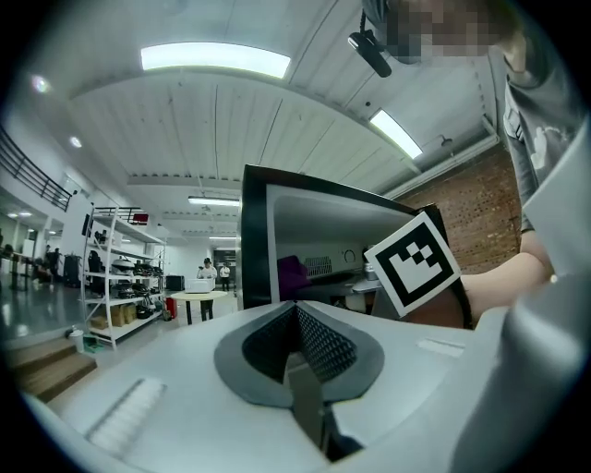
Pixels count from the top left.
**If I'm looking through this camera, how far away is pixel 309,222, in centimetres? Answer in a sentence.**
Seen from the camera, pixel 309,222 lies at a depth of 21.4 centimetres.

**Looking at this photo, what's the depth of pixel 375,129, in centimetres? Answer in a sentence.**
The distance from the camera to pixel 375,129 is 147.0 centimetres.

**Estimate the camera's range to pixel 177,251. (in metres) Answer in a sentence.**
Pixel 177,251 sits 3.442 metres from the camera.

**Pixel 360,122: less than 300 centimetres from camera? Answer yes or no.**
Yes

